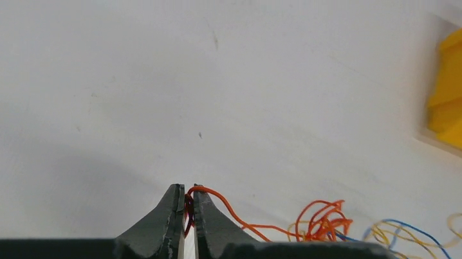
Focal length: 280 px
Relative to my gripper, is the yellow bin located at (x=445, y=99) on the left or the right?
It's right for the yellow bin located at (x=445, y=99).
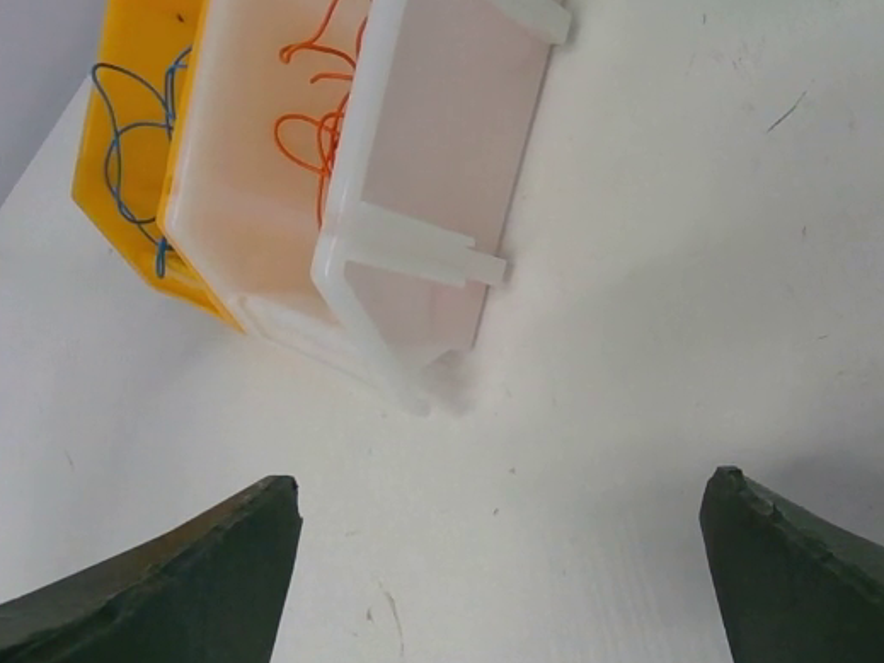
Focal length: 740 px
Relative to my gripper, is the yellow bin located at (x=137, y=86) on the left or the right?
It's left for the yellow bin located at (x=137, y=86).
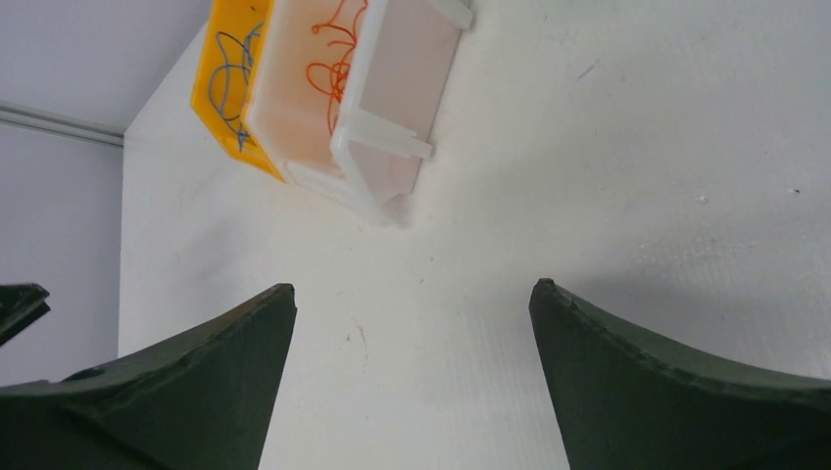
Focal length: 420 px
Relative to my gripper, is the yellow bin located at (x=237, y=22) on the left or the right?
It's left for the yellow bin located at (x=237, y=22).
